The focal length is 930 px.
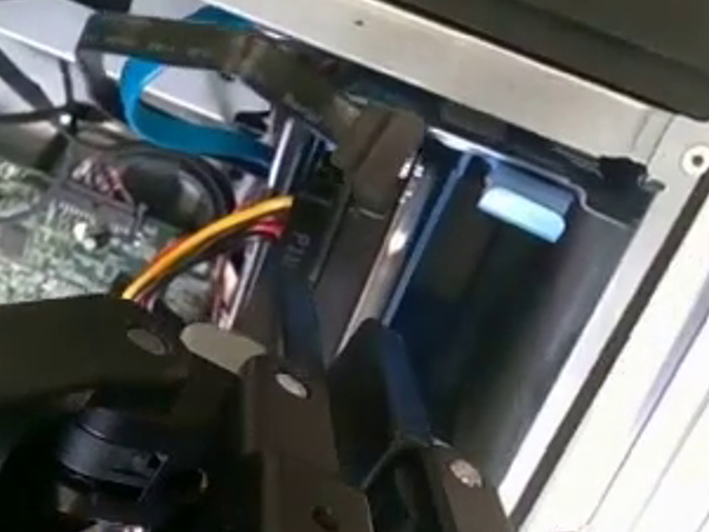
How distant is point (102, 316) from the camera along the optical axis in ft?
0.356

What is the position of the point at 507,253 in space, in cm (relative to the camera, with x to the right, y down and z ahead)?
(5.3, -0.4, 33.0)

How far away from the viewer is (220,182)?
0.335m

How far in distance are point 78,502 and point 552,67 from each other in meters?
0.107

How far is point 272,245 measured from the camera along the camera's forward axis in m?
0.192

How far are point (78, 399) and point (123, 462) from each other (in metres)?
0.011

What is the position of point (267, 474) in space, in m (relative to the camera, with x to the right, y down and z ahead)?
(-0.009, 0.021, 0.093)

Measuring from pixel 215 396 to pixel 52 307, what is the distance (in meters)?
0.023

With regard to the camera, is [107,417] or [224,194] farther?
[224,194]

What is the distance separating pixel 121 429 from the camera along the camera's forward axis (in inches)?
3.95

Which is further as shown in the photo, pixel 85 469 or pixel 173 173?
pixel 173 173

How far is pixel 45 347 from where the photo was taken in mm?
97

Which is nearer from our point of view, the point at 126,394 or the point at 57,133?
the point at 126,394

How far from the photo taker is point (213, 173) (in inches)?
13.11

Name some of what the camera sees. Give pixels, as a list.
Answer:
- coloured wires (222, 243)

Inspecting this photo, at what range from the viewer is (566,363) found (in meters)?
0.179

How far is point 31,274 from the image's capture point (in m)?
0.352

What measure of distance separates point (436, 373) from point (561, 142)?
0.620 ft
